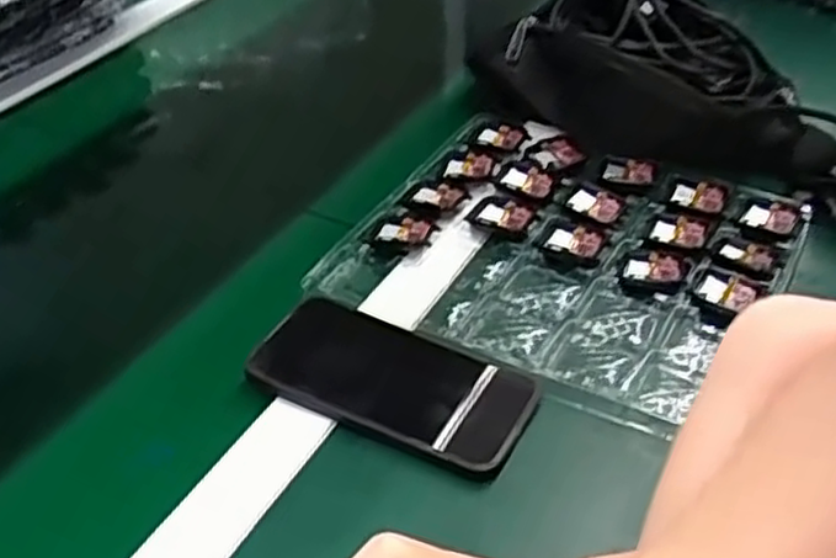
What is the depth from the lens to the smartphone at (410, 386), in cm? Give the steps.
Edges: (265, 338), (519, 440)
Real span parallel to the image plane ≈ 15.9 cm
Span in the image = √((519 - 265)² + (440 - 338)²) = 274 px
Focal length ≈ 910 px
Depth = focal length · real span / span in the image = 910 · 15.9 / 274 = 52.8 cm
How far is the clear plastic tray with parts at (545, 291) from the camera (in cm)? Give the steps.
Edges: (385, 198), (721, 338)
Real span parallel to the image plane ≈ 25.5 cm
Span in the image = √((721 - 385)² + (338 - 198)²) = 364 px
Depth = focal length · real span / span in the image = 910 · 25.5 / 364 = 63.8 cm
